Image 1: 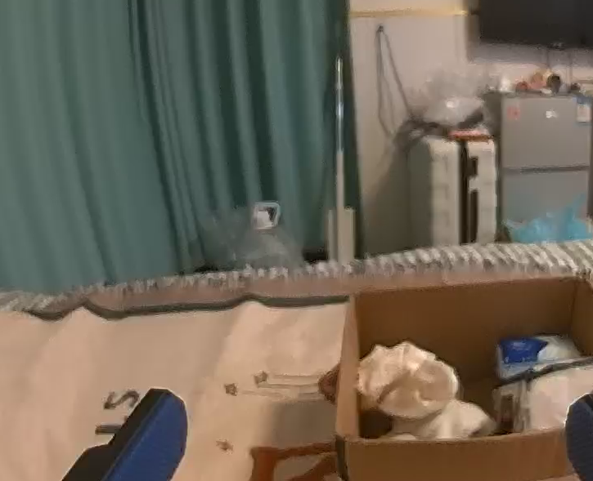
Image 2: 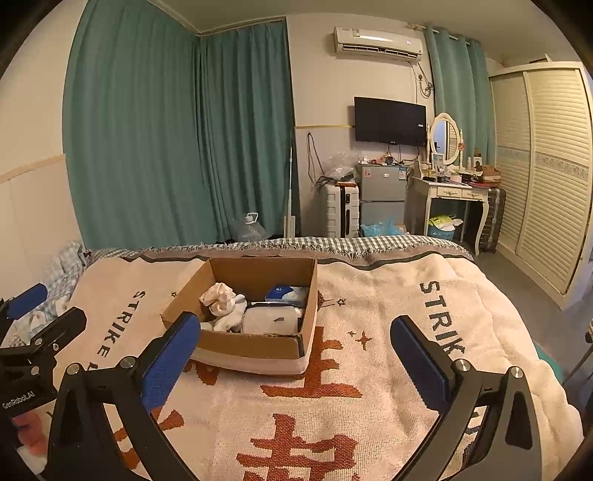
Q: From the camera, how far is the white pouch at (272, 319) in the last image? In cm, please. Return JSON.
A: {"answer_cm": 29.6}
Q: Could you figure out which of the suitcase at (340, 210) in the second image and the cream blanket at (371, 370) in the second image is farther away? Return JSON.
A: {"answer": "suitcase"}
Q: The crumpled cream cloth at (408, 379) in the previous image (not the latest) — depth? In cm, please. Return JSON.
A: {"answer_cm": 37.6}
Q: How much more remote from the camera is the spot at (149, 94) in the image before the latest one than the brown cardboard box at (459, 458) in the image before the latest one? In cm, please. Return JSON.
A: {"answer_cm": 184.6}
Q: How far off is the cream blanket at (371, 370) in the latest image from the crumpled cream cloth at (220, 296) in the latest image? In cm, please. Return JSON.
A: {"answer_cm": 28.1}
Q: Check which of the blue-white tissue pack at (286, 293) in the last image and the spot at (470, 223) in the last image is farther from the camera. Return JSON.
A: {"answer": "spot at (470, 223) in the last image"}
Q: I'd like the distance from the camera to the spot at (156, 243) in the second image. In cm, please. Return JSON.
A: {"answer_cm": 134.0}
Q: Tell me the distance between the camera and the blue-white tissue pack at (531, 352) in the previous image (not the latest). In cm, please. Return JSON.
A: {"answer_cm": 39.1}
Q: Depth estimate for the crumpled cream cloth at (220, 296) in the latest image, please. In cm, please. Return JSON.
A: {"answer_cm": 38.0}
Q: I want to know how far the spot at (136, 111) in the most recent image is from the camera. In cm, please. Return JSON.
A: {"answer_cm": 98.7}
